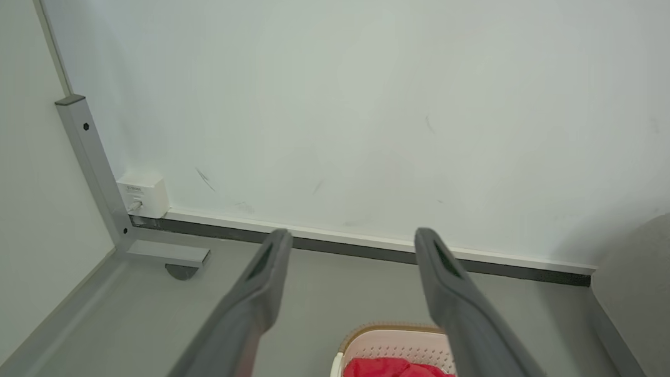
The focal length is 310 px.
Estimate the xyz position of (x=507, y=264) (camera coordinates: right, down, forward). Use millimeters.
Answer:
(429, 188, 726)

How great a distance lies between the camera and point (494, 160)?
0.612 m

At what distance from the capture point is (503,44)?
51.0 cm

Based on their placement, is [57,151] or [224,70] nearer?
[57,151]

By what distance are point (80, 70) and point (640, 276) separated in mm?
1117

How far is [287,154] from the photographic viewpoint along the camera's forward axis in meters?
0.656

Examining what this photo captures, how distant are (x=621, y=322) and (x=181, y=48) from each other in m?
0.955

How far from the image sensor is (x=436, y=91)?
0.560 meters

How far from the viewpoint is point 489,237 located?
0.706m

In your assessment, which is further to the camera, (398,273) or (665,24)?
(398,273)

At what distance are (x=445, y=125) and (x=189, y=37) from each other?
1.616ft

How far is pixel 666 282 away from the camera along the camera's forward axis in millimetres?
443

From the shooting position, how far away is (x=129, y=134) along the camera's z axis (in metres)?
0.673

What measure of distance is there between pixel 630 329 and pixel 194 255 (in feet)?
2.762

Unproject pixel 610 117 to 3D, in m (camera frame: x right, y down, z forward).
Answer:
(0.511, -0.133, 0.543)

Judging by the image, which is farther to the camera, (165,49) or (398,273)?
(398,273)

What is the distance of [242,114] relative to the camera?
62.3cm

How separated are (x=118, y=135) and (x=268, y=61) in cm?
38.4

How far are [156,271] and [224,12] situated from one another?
1.799ft

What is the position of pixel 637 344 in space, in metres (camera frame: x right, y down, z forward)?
(0.528, 0.270, 0.467)

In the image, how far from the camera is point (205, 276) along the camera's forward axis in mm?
681
